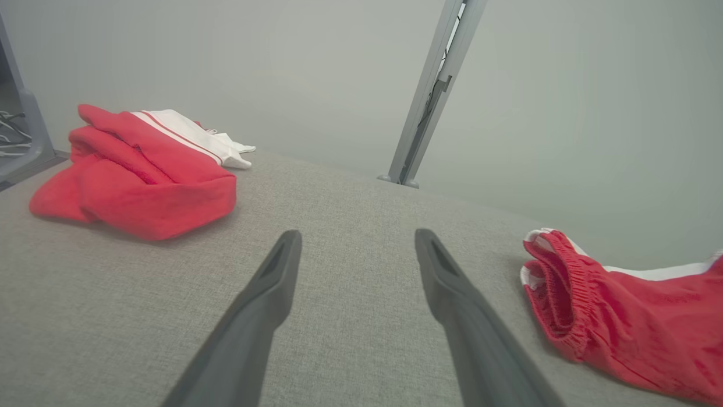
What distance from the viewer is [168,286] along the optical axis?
202 mm

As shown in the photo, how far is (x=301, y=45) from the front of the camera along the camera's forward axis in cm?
56.3

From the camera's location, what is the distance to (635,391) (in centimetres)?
21.6

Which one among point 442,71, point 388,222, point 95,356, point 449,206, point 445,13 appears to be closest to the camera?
point 95,356

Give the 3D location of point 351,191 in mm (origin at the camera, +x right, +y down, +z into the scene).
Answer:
(-13, -15, 372)

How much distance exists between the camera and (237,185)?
32.3cm

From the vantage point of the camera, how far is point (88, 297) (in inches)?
7.19

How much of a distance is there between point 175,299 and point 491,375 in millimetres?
209

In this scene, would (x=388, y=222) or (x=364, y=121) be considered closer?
(x=388, y=222)

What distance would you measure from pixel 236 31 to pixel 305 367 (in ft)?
2.028

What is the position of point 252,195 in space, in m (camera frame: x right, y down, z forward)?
(-0.118, -0.008, 0.311)

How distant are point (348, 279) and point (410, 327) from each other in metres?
0.062

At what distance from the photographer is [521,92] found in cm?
60.0

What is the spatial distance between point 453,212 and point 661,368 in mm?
245

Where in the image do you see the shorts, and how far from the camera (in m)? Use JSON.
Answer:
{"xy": [643, 333], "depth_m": 0.211}

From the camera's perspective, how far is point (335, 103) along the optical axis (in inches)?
24.72

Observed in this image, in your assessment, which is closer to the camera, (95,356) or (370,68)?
(95,356)

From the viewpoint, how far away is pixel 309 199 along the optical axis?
331 mm
